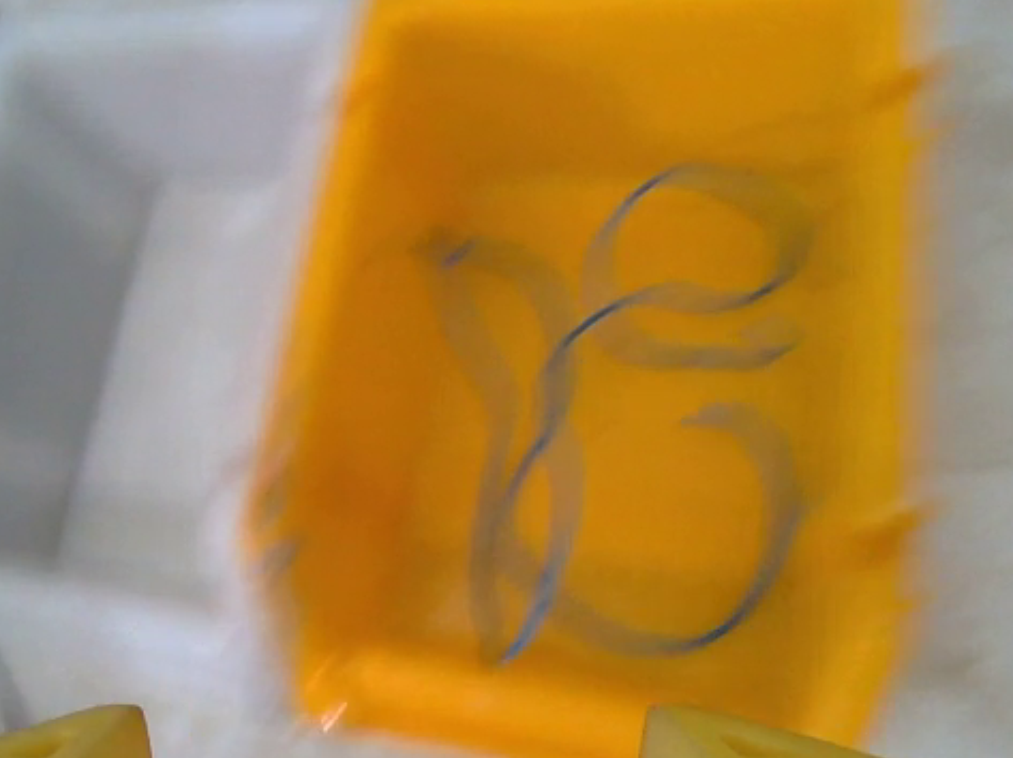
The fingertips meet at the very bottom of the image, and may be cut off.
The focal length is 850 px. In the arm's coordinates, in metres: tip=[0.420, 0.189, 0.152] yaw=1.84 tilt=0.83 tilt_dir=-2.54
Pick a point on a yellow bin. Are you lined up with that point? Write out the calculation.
Yellow bin: pixel (545, 514)
Where the gripper would land if it went straight down: (543, 725)
Offset right in the image ≈ -0.003 m
Offset up in the image ≈ 0.054 m
Image right, in the arm's axes = (cos(yaw), sin(yaw)) = (cos(1.84), sin(1.84)) = (-0.266, 0.964)
Image up, in the arm's axes = (-sin(yaw), cos(yaw)) = (-0.964, -0.266)
Move = offset right × image right + offset up × image up = -0.003 × (-0.266, 0.964) + 0.054 × (-0.964, -0.266) = (-0.051, -0.017) m
Target = tip + move = (0.420, 0.189) + (-0.051, -0.017) = (0.369, 0.172) m
Distance to move = √((-0.051)² + (-0.017)²) = 0.054 m
Lined up (within 0.02 m)? 0.054 ≥ 0.02, so no
